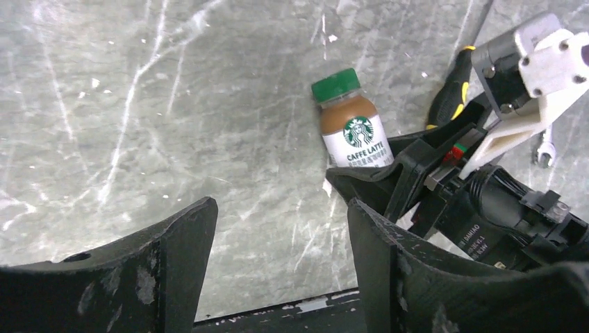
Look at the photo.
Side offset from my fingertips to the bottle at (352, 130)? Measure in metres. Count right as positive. 0.053
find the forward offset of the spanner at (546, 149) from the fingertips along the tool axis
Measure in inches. 7.2
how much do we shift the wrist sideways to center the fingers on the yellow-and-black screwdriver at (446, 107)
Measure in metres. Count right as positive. 0.160
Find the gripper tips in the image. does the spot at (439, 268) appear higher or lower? Lower.
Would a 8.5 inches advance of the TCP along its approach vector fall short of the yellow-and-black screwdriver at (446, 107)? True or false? False.
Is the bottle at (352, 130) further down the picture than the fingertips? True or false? False.
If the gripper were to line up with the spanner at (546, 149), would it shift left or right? right
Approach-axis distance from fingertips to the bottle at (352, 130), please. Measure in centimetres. 9.8
